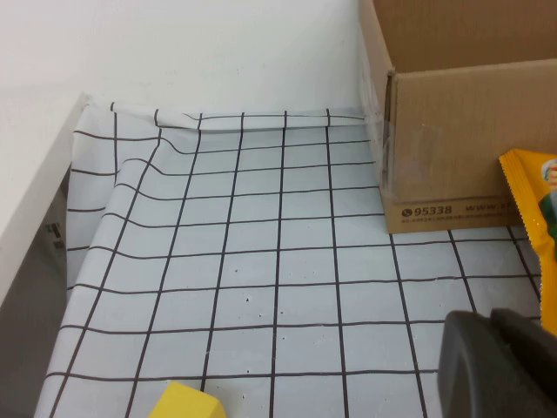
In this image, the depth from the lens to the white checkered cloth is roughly 44 cm.
